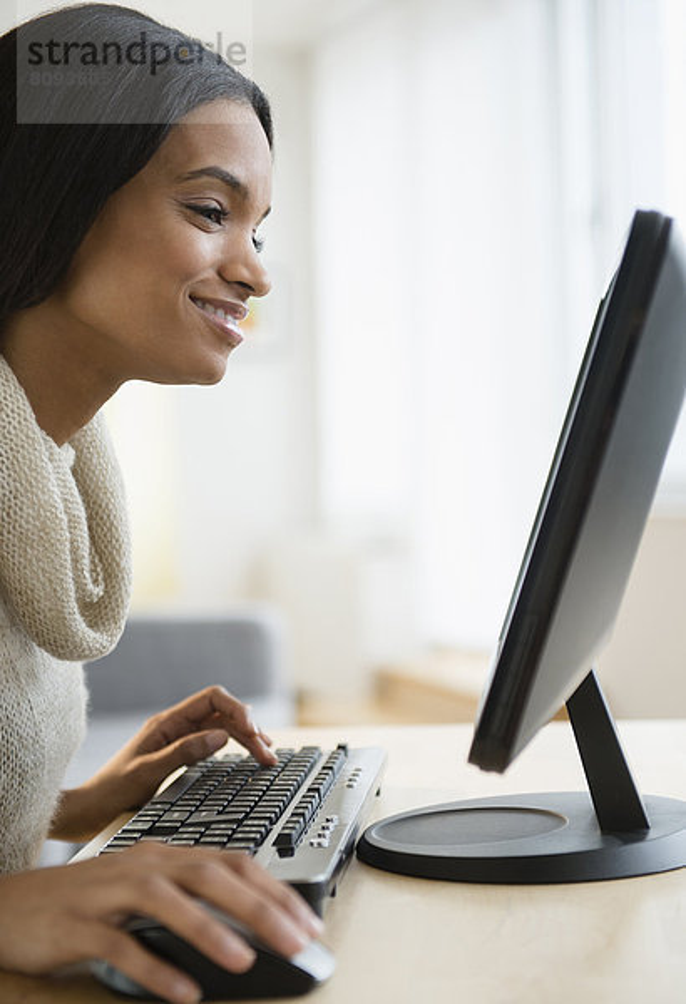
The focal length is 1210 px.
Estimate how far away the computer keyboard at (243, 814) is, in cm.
88.9
